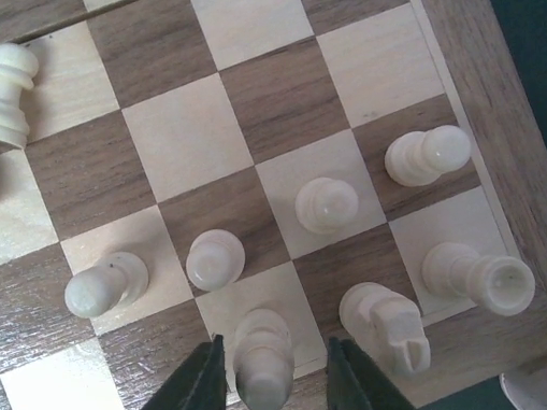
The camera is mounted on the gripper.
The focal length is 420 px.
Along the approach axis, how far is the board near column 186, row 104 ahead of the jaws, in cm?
5.3 cm along the approach axis.
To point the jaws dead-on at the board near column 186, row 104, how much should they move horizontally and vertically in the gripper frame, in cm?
Translate 2.7 cm left and 4.7 cm up.
